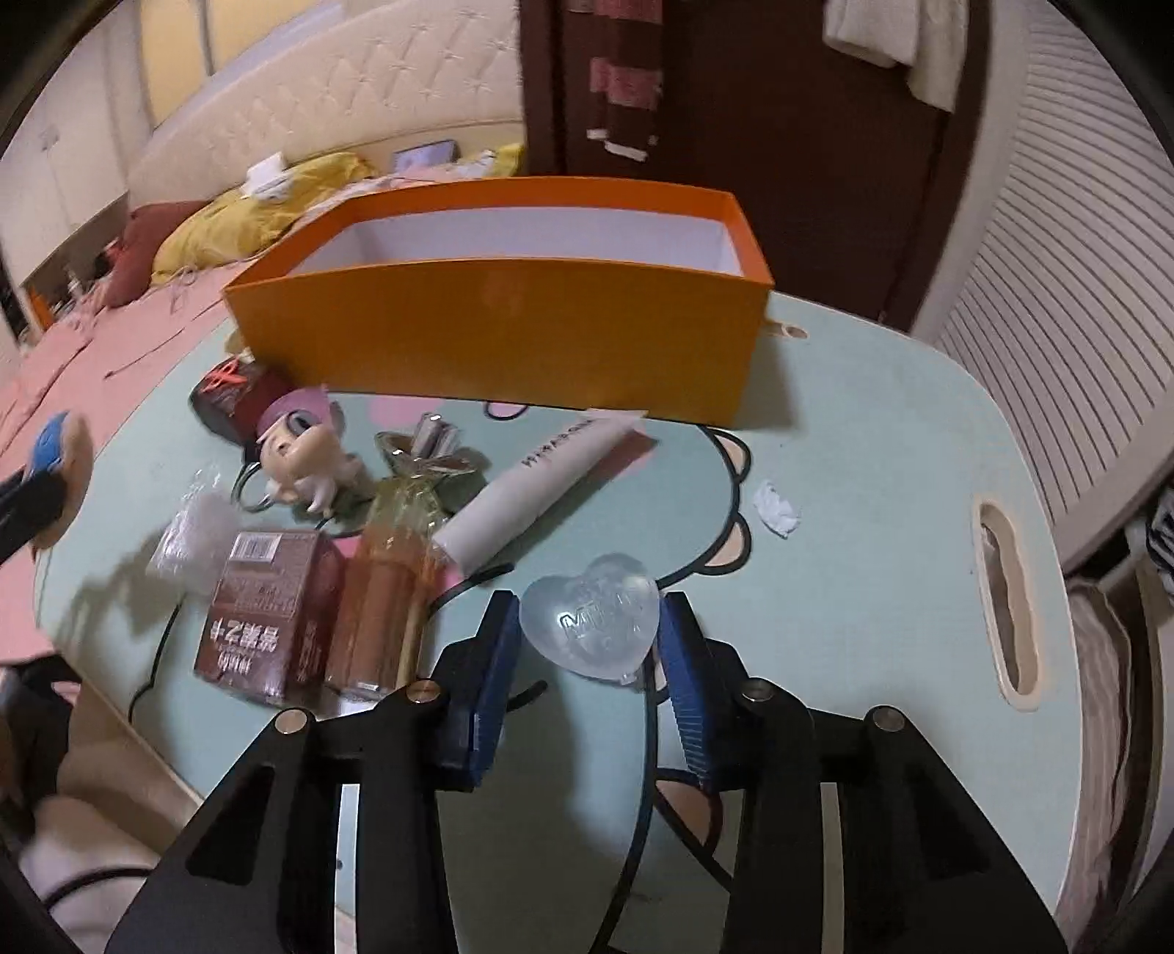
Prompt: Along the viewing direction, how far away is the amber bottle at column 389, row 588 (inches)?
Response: 4.6 in

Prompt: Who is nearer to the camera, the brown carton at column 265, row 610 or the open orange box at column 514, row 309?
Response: the brown carton

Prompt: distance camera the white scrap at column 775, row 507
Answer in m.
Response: 0.151 m

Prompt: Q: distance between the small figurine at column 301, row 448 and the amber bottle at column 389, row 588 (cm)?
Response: 6.0 cm

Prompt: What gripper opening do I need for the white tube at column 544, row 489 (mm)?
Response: 18 mm

